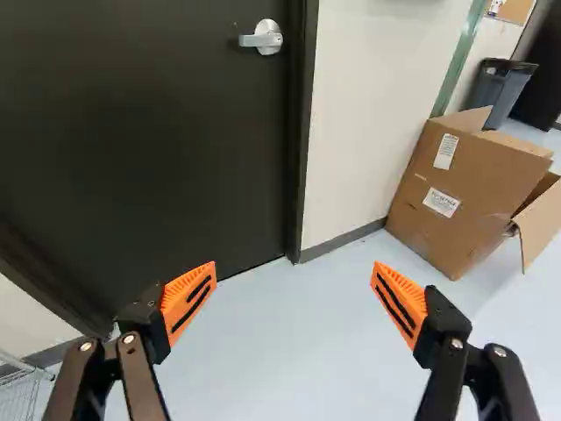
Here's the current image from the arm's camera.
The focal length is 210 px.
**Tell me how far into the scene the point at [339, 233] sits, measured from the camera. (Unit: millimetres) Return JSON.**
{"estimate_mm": 1195}

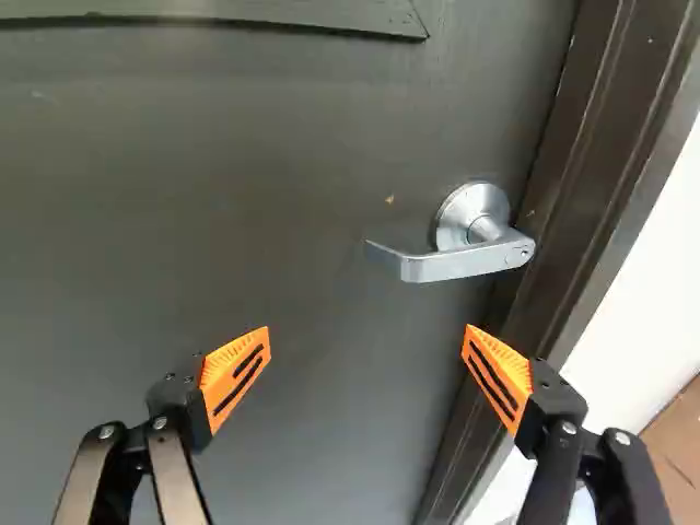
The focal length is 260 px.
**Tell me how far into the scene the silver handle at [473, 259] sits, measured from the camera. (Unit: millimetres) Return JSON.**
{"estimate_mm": 207}

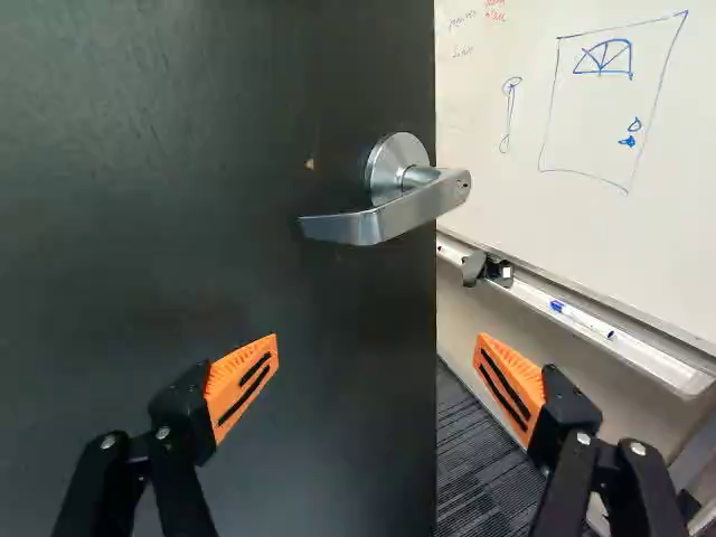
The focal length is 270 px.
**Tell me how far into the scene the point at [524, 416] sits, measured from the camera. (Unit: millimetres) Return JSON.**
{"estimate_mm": 127}

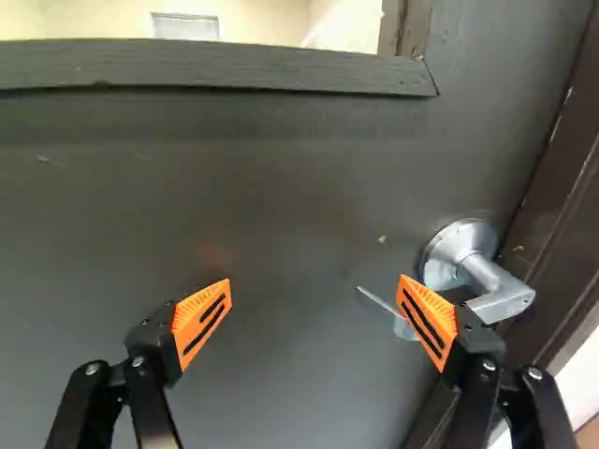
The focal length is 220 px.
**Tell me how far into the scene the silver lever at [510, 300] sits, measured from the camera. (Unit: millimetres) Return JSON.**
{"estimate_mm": 172}

